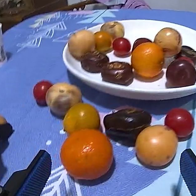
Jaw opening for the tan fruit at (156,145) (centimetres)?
roughly 3.8 cm
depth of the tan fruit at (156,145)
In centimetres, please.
roughly 15.8 cm
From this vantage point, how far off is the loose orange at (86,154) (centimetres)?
roughly 14.4 cm
